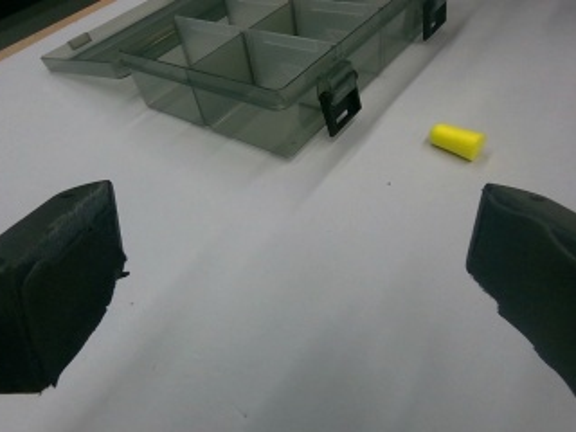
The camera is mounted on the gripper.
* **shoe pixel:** No shoe in view
